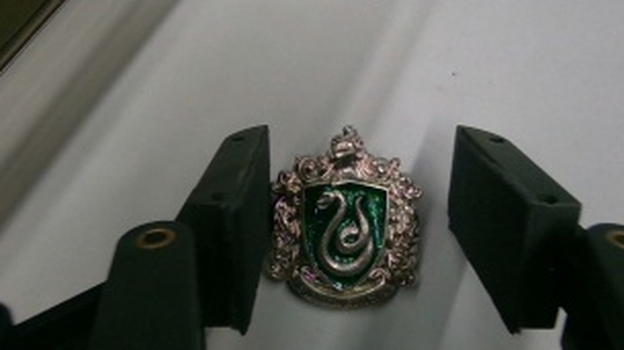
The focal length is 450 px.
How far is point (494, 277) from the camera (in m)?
0.08
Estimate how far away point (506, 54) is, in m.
0.13
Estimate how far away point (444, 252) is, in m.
0.11
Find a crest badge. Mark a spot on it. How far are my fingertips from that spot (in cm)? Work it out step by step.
Where the fingertips would meet: at (361, 162), depth ≈ 11.4 cm
Crest badge: at (346, 230), depth ≈ 9.9 cm
Ahead = object depth - fingertip depth = 9.9 - 11.4 = -1.5 cm
Right of the fingertips ≈ -0.4 cm
Down from the fingertips ≈ 1.4 cm
Total distance = √(ahead² + right² + down²) = √((-1.5)² + (-0.4)² + 1.4²) = 2.1 cm
